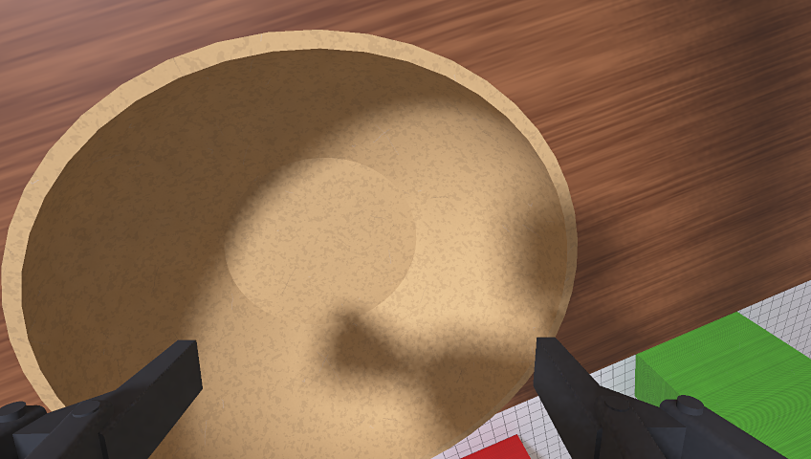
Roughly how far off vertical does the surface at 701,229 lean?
~90°
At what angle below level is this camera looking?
~60°
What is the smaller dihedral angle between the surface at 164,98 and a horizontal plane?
~72°
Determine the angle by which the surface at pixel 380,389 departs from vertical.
~45°
